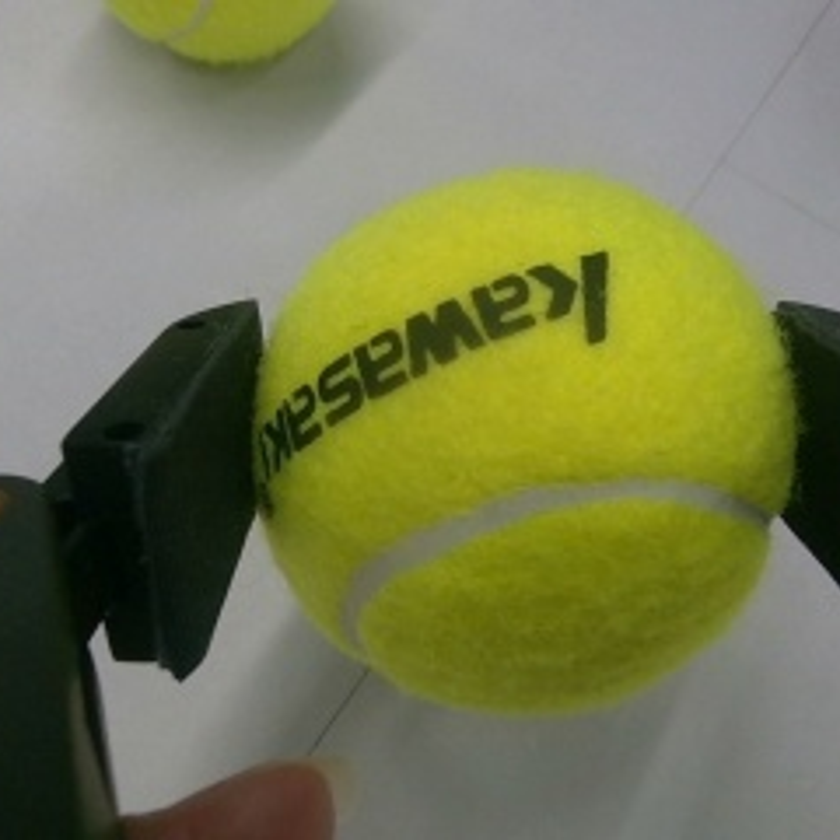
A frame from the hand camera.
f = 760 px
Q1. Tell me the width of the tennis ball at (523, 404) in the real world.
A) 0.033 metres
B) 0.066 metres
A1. B) 0.066 metres

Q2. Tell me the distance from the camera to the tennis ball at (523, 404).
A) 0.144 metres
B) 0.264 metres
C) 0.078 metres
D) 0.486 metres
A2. C) 0.078 metres

